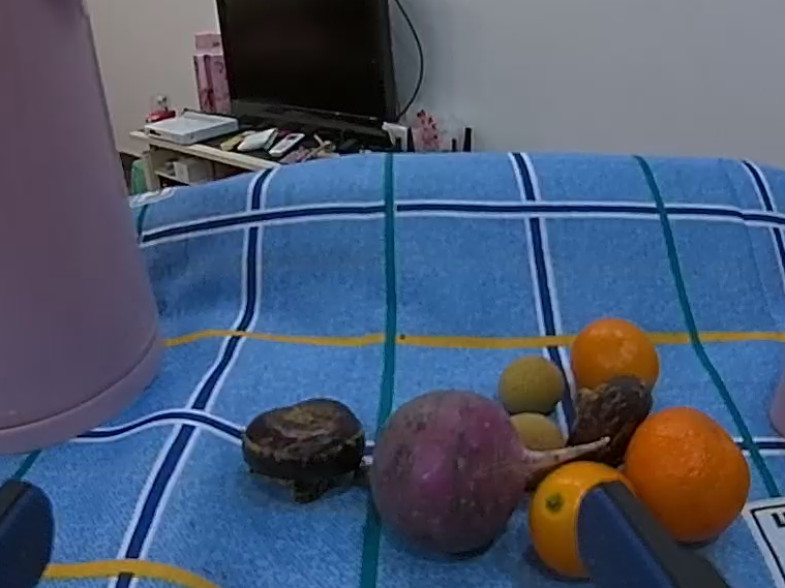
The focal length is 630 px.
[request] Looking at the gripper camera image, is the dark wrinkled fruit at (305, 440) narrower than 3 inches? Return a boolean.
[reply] True
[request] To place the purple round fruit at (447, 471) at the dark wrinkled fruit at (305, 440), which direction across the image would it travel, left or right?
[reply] Left.
